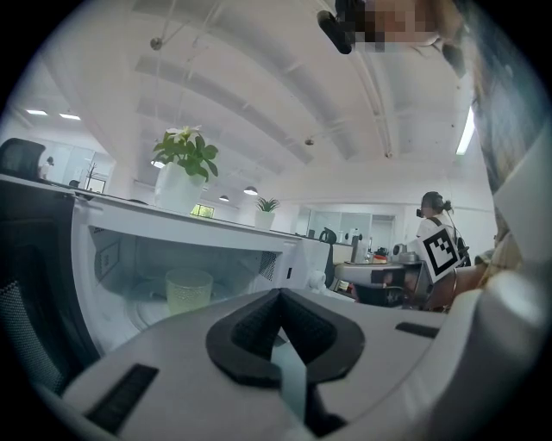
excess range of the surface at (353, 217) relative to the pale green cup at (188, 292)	4.1 m
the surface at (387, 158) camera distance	2.8 m
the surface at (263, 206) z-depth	0.3 m
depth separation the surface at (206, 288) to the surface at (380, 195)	2.8 m
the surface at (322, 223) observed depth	4.8 m
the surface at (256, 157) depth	4.1 m
